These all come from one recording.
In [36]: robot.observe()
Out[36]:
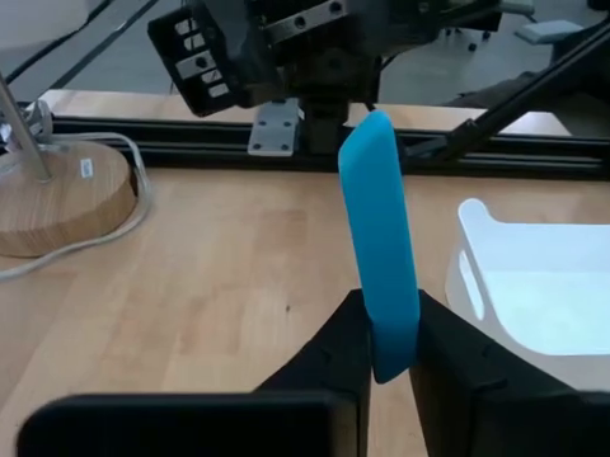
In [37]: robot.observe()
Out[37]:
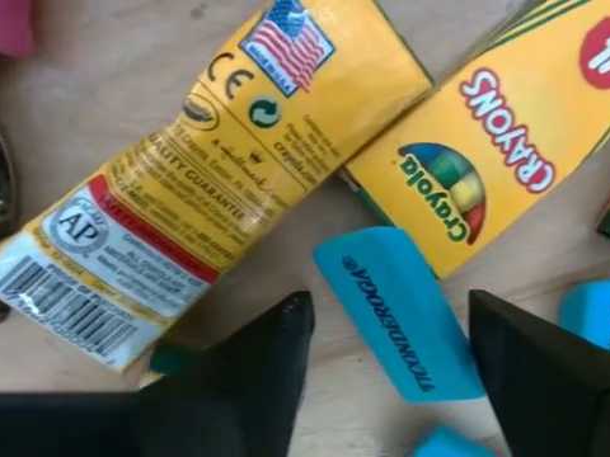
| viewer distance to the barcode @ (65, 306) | 92 mm |
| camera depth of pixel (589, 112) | 83 mm |
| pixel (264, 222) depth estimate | 88 mm |
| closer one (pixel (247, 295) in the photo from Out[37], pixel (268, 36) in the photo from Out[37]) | pixel (268, 36) in the photo from Out[37] |
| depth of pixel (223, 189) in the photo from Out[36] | 449 mm |
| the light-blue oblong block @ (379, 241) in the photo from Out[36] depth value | 82 mm |
